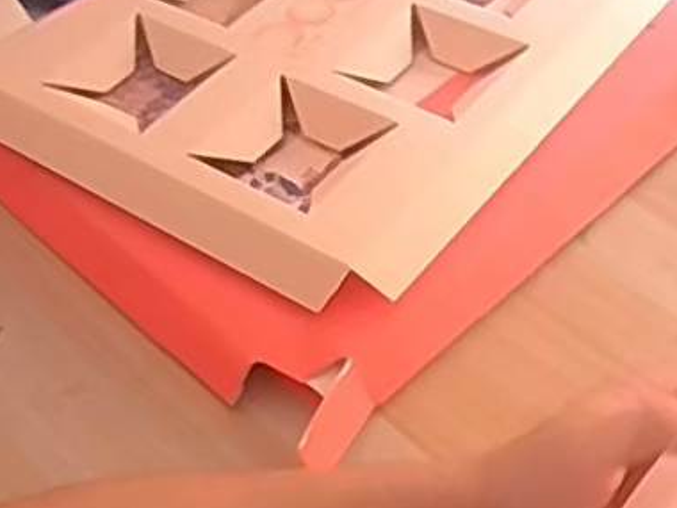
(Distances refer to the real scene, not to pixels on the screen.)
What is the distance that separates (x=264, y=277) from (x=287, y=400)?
0.066 metres

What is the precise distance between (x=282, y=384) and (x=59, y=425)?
0.122 meters

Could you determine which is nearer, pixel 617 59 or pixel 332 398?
pixel 332 398

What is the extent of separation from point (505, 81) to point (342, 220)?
150mm

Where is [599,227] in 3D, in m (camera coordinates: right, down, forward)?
(0.153, -0.016, 0.617)

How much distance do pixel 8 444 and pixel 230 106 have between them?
23.4 centimetres

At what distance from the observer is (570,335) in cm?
57.9

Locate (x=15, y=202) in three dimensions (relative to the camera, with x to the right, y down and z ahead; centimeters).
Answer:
(-18.7, -3.0, 60.4)

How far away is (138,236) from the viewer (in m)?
0.582

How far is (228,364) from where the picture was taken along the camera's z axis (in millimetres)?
544

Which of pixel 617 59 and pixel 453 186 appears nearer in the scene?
pixel 453 186

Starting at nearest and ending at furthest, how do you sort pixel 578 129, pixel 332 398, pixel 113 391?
pixel 332 398 → pixel 113 391 → pixel 578 129

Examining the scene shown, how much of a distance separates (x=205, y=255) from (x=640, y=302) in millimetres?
244

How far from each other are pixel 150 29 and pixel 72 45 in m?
0.051

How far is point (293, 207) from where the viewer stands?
58.8cm

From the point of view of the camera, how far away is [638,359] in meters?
0.562

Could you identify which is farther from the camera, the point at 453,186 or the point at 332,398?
the point at 453,186

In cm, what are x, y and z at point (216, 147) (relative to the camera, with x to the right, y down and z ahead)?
(-7.1, -6.2, 61.3)

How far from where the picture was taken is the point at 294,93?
63.4 centimetres

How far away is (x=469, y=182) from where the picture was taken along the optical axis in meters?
0.583

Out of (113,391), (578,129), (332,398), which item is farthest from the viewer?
(578,129)

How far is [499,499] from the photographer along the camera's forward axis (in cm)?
44.5

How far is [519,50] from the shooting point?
0.641 meters
